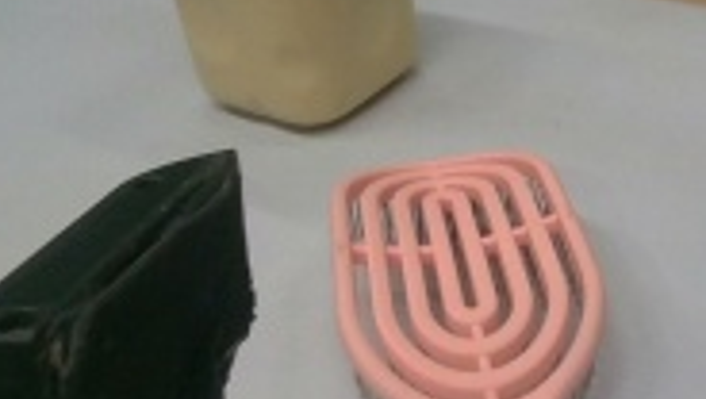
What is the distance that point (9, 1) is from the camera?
1.831 feet

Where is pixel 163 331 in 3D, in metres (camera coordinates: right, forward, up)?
(-0.017, 0.081, -0.012)

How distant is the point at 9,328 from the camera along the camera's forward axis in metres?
0.069

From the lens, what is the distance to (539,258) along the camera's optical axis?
231 millimetres

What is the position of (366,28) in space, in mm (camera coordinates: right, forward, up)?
(7, 361, 73)

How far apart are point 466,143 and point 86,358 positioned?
28.6 centimetres

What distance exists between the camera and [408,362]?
21.4cm

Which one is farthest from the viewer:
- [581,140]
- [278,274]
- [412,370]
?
[581,140]

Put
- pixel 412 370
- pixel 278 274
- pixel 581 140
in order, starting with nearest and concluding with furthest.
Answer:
pixel 412 370
pixel 278 274
pixel 581 140

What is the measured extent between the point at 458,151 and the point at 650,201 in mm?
84

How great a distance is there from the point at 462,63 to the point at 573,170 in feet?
0.356

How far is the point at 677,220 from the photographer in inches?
11.13

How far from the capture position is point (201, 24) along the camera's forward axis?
367 millimetres

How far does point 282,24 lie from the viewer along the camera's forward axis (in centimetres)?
33.8

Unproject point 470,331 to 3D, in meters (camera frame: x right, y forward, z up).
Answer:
(0.032, 0.222, -0.035)

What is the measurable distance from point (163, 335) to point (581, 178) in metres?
0.256

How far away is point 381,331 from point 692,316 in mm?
100

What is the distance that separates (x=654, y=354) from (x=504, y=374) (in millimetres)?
58

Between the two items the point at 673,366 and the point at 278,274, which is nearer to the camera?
the point at 673,366

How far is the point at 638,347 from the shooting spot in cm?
24.2

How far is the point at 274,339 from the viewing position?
0.901 ft

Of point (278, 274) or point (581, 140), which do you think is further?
point (581, 140)
